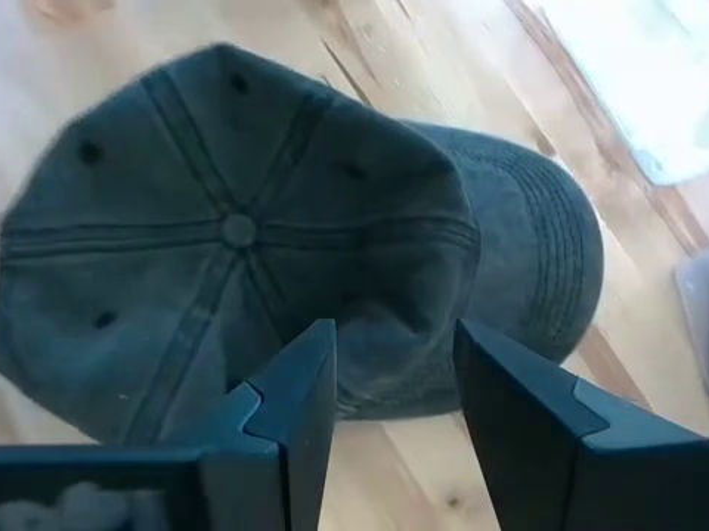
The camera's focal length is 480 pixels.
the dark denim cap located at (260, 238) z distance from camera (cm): 20
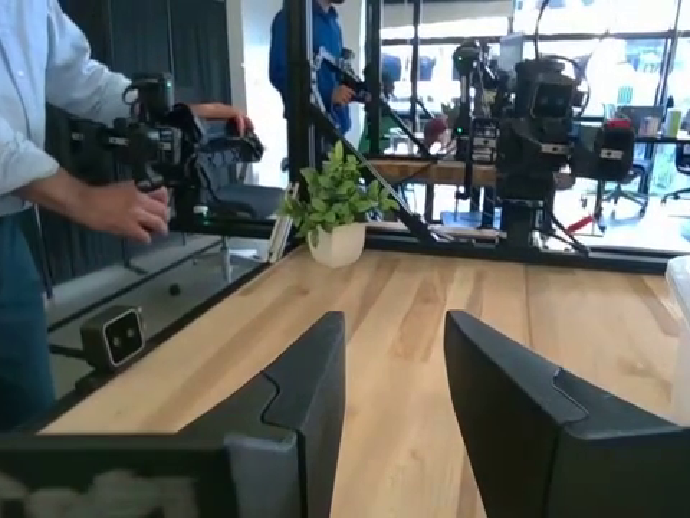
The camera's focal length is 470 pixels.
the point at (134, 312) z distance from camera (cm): 46
